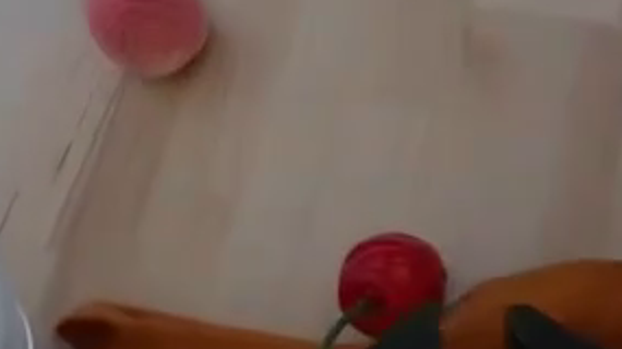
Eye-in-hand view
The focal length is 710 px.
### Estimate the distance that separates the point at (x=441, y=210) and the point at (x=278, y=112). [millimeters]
Estimated: 54 mm.

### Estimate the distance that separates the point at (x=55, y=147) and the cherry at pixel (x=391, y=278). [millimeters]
Estimated: 112 mm.

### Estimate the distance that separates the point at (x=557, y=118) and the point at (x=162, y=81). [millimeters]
Estimated: 111 mm.

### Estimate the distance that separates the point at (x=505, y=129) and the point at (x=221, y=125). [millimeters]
Estimated: 77 mm.

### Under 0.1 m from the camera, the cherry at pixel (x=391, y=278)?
No.

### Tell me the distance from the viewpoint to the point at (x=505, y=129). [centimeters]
Maybe 18.0 cm.

